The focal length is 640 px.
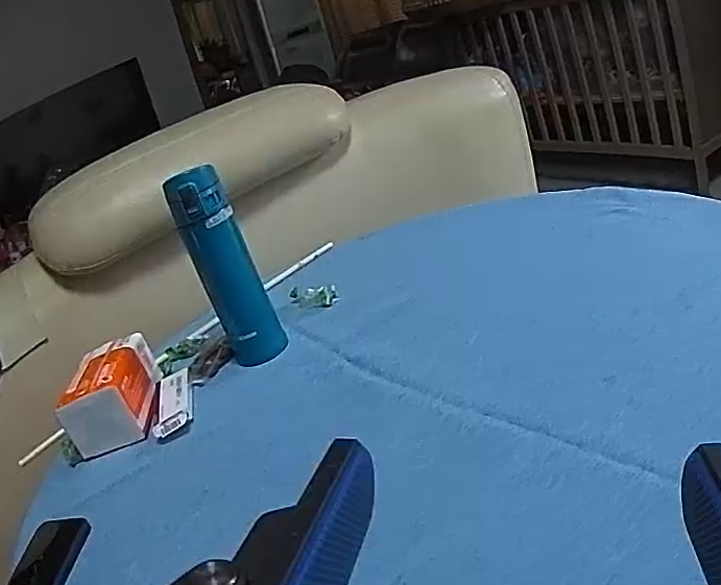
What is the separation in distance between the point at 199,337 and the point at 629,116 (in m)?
1.918

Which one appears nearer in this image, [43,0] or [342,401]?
[342,401]

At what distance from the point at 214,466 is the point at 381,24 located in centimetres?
395.5

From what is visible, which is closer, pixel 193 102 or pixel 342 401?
pixel 342 401

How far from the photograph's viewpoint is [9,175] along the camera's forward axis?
12.622ft

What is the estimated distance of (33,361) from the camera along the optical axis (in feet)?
2.759

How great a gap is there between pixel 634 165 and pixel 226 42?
3.306 metres

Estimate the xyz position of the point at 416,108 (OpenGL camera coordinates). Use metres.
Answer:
(0.091, 0.319, -1.088)

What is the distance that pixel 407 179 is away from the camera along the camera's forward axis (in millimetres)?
1075

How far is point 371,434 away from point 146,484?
0.238m

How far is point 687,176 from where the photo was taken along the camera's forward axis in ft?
6.862

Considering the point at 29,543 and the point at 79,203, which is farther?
the point at 79,203

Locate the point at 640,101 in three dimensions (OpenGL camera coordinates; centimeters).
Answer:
(98.4, 69.8, -208.0)

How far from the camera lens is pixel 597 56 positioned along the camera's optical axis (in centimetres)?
213.5

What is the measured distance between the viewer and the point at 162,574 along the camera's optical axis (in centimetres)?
46.1

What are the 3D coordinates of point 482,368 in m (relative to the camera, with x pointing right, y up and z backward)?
(0.107, -0.067, -0.556)

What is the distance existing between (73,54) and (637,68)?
3.706 metres

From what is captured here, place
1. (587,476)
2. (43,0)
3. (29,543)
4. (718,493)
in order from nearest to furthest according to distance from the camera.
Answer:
(718,493) < (587,476) < (29,543) < (43,0)

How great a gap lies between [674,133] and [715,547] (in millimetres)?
2287

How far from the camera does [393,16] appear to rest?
153.07 inches

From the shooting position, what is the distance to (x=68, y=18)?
12.804 ft

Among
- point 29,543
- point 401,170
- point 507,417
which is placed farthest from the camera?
point 401,170

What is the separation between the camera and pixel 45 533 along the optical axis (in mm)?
550
